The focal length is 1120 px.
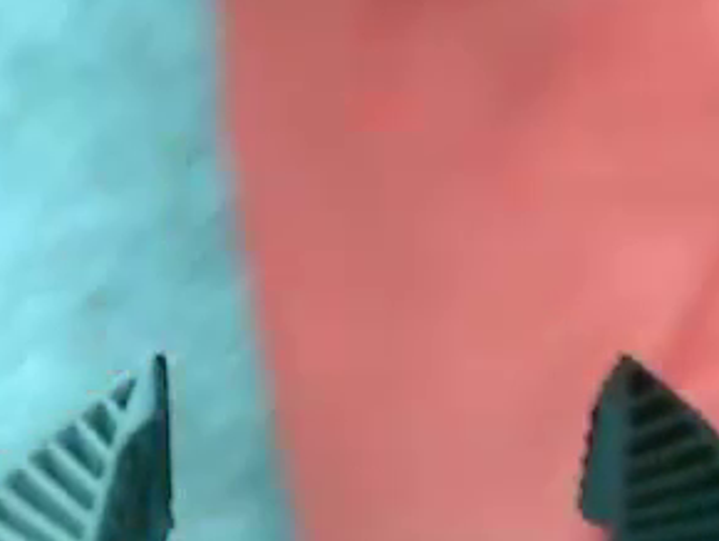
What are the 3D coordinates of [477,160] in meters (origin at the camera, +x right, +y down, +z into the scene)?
(0.024, -0.023, 0.230)

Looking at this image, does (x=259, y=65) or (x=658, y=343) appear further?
(x=658, y=343)

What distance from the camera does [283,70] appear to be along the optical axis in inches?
8.71

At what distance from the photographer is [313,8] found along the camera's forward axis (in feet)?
0.72

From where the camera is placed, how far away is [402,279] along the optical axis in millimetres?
234

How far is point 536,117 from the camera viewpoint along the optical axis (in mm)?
230

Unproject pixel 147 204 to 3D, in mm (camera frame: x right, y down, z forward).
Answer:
(-43, -13, 224)

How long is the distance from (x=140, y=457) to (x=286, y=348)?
0.384 feet

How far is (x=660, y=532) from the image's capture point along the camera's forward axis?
10.3 centimetres

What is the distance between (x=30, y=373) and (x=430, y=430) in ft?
0.28

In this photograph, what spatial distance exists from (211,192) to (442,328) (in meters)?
0.06

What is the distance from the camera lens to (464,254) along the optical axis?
0.23 metres

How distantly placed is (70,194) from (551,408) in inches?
4.36

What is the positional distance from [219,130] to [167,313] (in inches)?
1.57

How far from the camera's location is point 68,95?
0.714ft

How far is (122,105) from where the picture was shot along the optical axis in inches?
8.63

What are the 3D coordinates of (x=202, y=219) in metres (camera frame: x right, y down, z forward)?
(-0.032, -0.010, 0.226)

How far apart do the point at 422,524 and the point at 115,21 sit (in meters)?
0.12

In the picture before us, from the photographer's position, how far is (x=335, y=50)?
222 mm
